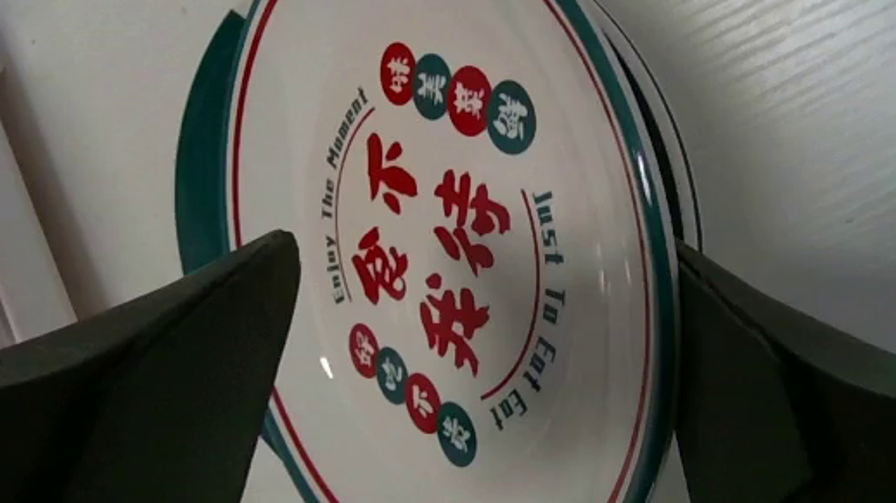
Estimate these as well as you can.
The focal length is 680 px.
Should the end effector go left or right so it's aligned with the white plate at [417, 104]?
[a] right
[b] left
b
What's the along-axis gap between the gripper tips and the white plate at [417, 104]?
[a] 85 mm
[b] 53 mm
b
